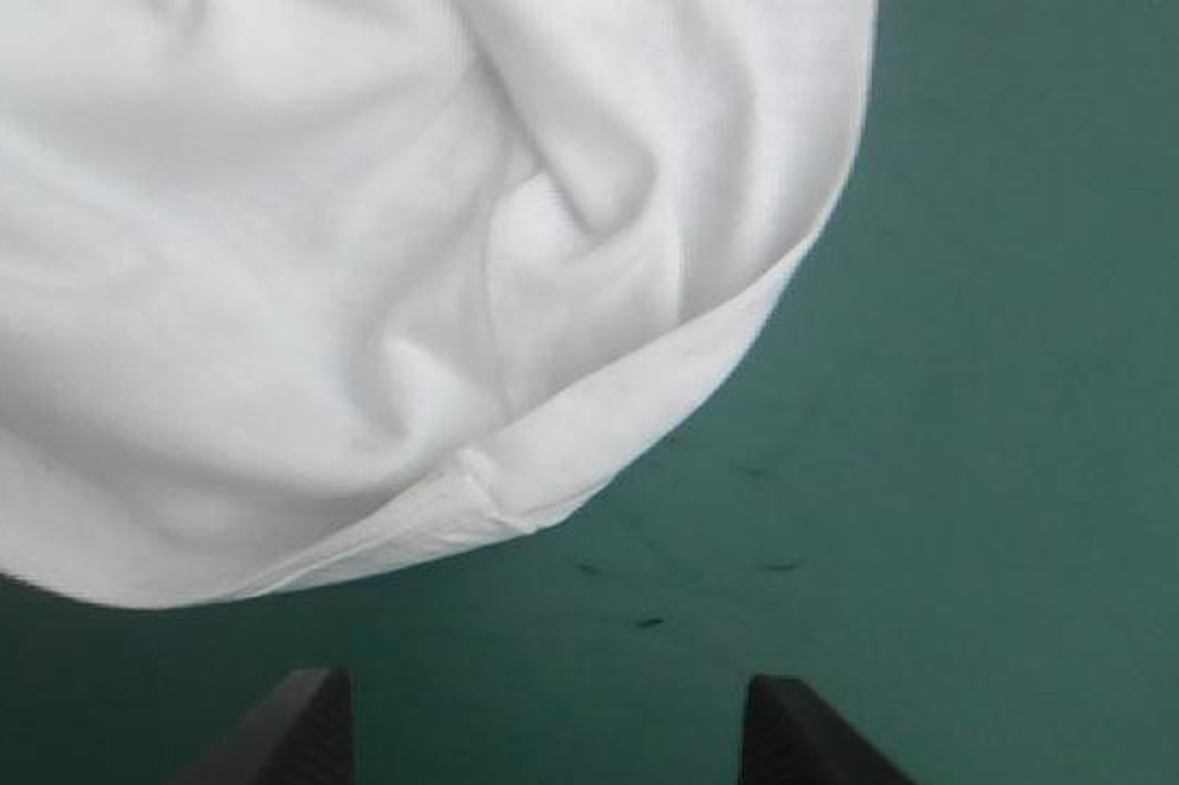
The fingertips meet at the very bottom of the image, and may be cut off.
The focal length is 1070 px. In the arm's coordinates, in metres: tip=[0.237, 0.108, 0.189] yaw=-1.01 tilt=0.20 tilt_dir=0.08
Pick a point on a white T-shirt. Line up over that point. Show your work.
White T-shirt: pixel (247, 297)
Going straight down, the gripper lands at: (497, 542)
Gap right in the picture ≈ -0.049 m
Gap up in the picture ≈ 0.047 m
Picture right, in the arm's axes = (cos(yaw), sin(yaw)) = (cos(-1.01), sin(-1.01)) = (0.532, -0.847)
Picture up, in the arm's axes = (-sin(yaw), cos(yaw)) = (0.847, 0.532)
Move = gap right × picture right + gap up × picture up = -0.049 × (0.532, -0.847) + 0.047 × (0.847, 0.532) = (0.014, 0.067) m
New position = tip + move = (0.237, 0.108) + (0.014, 0.067) = (0.251, 0.175) m
Length of the move = √(0.014² + 0.067²) = 0.068 m
Lined up before moving (within 0.02 m)? 0.068 ≥ 0.02, so no
